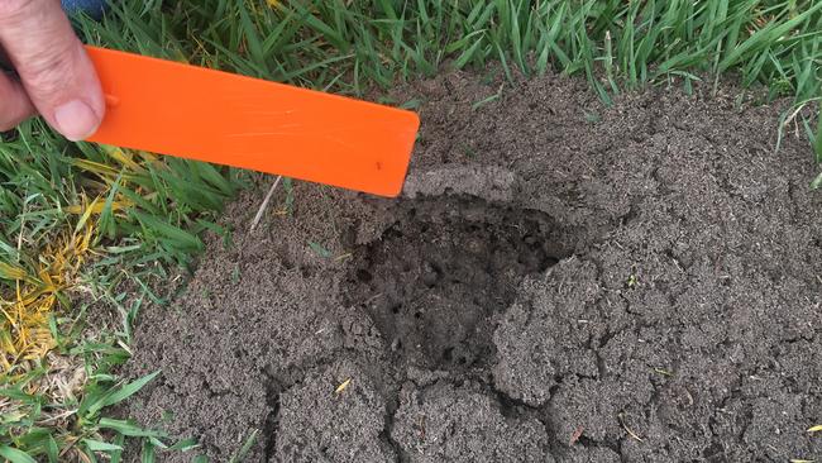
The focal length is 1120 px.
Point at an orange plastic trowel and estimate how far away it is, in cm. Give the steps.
Pixel: (253, 123)
Opposite edges: (104, 90), (410, 156)
Span in pixels = √((410 - 104)² + (156 - 90)²) = 313 px
Physical span ≈ 17.0 cm
Depth = focal length · physical span / span in pixels = 1120 · 17.0 / 313 = 60.8 cm
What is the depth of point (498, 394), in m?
0.67
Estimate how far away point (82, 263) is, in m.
0.76
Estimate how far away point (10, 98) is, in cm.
61.2
